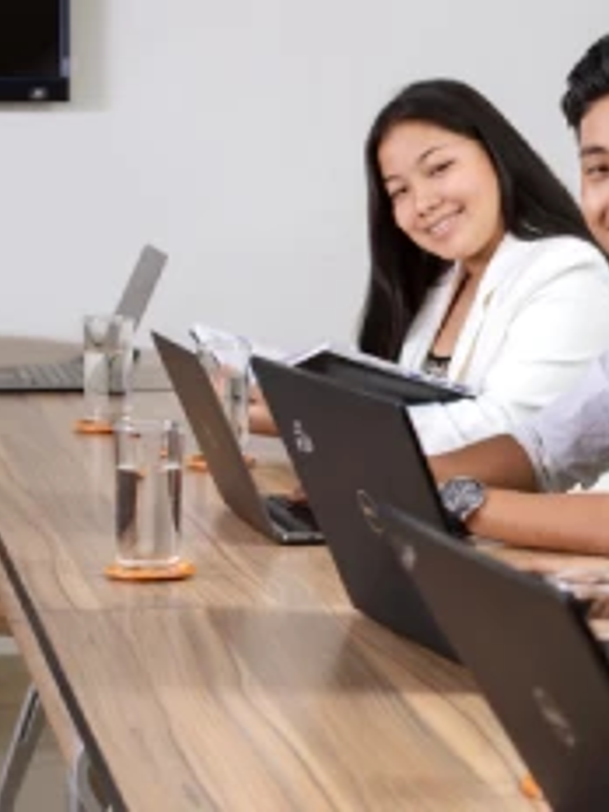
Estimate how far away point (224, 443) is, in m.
3.312
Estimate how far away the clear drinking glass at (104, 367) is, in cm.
443.8
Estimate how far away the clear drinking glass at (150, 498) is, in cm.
305.9
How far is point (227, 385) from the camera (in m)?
3.727
